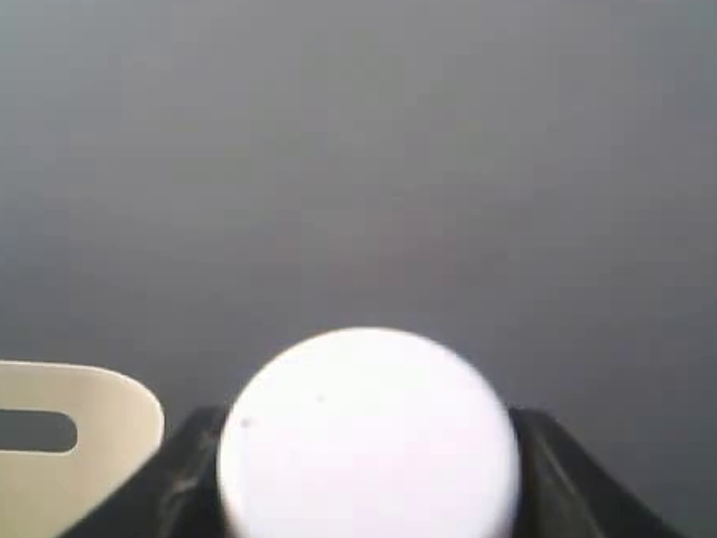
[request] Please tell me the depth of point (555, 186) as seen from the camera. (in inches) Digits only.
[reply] 23
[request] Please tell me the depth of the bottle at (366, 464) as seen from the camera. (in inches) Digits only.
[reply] 4
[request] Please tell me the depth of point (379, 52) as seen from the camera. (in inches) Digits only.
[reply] 23
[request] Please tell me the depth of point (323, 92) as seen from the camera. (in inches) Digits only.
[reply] 24
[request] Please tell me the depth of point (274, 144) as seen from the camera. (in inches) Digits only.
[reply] 24
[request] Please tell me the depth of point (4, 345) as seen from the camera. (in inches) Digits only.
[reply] 29
